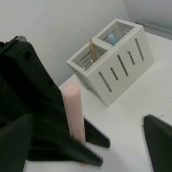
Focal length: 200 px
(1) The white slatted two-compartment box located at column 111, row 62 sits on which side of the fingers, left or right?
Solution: right
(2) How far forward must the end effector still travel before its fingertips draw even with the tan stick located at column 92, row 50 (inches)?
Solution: 13.8 in
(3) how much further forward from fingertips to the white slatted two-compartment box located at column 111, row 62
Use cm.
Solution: 28.4 cm
